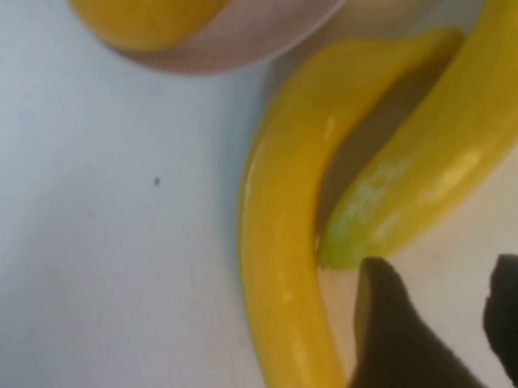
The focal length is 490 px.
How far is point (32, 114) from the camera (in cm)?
30.8
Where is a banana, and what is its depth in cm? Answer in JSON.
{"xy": [461, 131], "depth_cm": 18.0}
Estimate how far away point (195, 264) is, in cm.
27.4
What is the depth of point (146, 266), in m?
0.285
